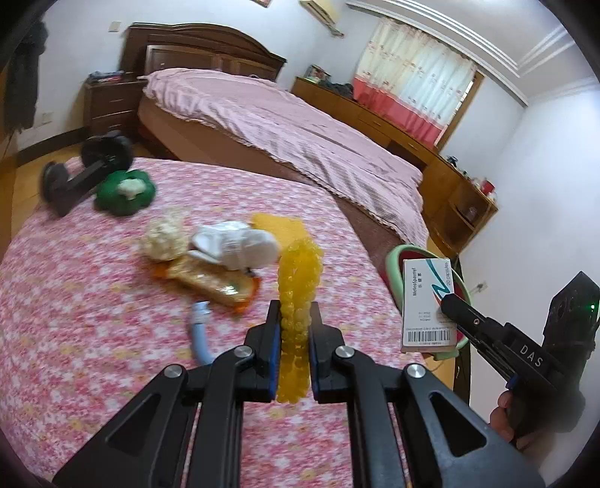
nearer of the surface at (473, 181) and the surface at (108, 310): the surface at (108, 310)
farther object (the surface at (263, 276) | the surface at (329, 258)): the surface at (329, 258)
viewer distance to the surface at (471, 117): 83.2 inches
closer one (the surface at (129, 353), the surface at (206, 296)): the surface at (129, 353)
the surface at (471, 117) to the surface at (329, 258) dist: 137.1 inches
straight-line distance the surface at (108, 310) to the surface at (206, 296): 4.2 inches
